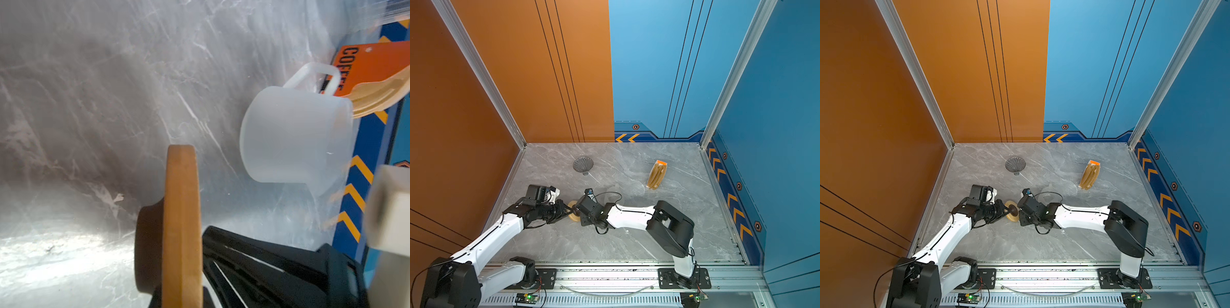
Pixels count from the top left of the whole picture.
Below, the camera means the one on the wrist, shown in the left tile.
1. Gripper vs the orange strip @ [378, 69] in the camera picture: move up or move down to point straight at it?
up
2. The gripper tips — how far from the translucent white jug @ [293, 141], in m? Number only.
0.172
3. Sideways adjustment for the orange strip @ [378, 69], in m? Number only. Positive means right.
0.311
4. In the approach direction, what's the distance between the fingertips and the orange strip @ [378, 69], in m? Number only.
0.306
